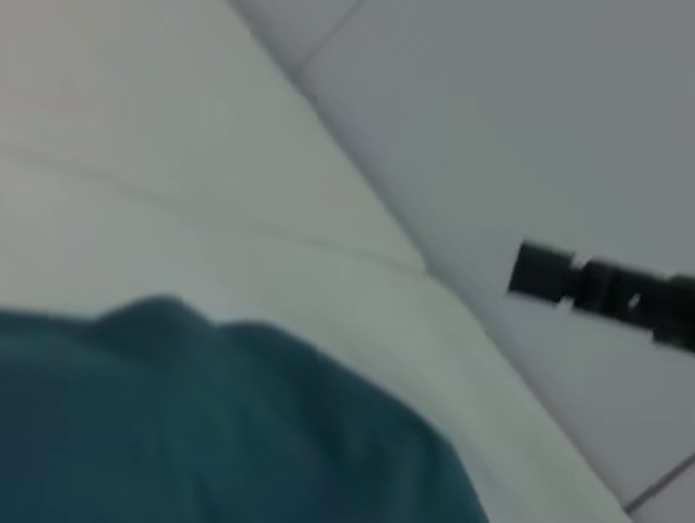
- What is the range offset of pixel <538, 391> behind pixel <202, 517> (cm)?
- 44.4 cm
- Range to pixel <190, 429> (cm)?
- 37.7 cm
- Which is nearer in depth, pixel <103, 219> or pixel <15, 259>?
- Pixel <15, 259>
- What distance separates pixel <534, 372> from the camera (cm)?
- 80.5 cm
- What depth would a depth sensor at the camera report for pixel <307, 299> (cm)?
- 61.1 cm
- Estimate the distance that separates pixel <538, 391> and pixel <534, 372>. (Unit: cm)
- 1.2 cm
